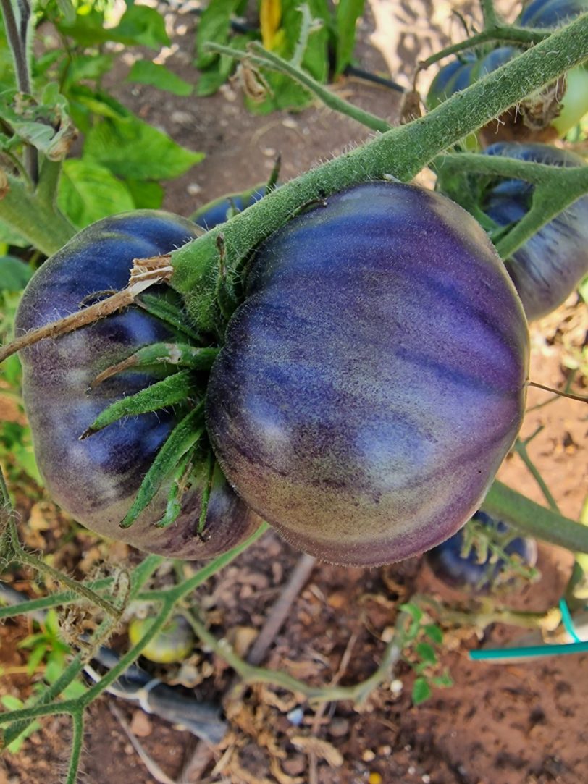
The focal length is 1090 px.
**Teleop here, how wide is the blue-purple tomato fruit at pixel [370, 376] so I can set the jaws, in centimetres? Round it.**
About 7 centimetres, judging by the image.

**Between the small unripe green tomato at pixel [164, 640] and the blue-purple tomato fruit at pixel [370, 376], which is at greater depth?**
Looks like the small unripe green tomato.

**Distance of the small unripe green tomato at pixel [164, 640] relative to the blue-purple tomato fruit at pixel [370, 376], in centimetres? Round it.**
They're about 23 centimetres apart.

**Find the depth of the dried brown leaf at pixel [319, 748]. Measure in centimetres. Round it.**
The dried brown leaf at pixel [319, 748] sits about 43 centimetres away.

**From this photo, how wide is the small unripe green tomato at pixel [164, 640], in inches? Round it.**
Close to 1 inch.

